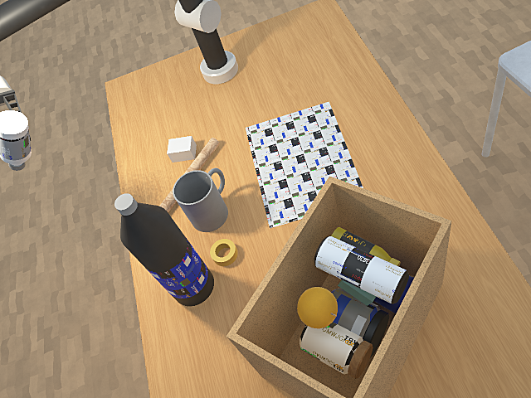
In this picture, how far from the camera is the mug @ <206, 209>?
40.0 inches

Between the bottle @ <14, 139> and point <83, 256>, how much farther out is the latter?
45.5 inches

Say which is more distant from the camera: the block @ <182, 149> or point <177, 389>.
The block @ <182, 149>

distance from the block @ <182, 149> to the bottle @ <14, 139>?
14.8 inches

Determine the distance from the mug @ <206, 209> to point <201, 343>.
10.2 inches

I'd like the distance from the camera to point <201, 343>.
37.2 inches

